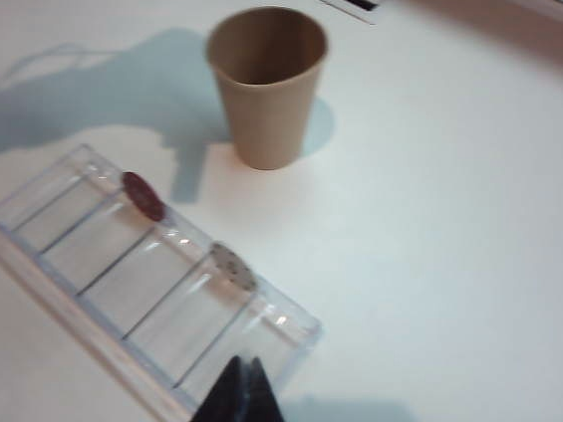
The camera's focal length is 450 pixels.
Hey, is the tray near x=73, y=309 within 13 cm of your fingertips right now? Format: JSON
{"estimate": false}

